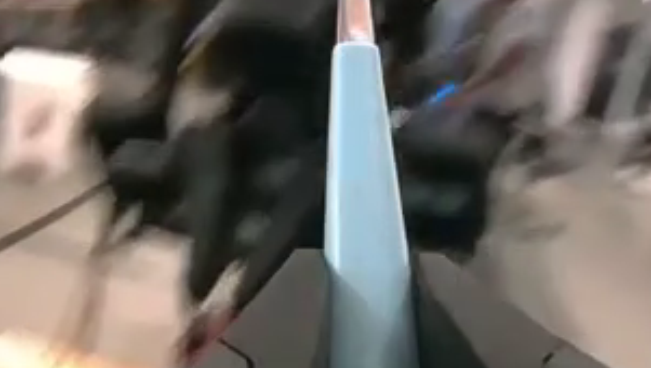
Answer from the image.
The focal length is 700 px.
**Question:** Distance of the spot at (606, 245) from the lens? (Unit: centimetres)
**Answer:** ~463.5 cm

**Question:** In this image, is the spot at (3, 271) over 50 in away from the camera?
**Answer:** Yes

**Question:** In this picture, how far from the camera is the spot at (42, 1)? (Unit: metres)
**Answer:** ~4.740 m

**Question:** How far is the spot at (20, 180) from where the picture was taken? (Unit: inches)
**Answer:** ~150.2 in

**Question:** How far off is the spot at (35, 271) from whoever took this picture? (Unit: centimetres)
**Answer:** ~288.1 cm

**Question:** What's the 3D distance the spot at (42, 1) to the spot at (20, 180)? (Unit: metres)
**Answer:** ~1.577 m

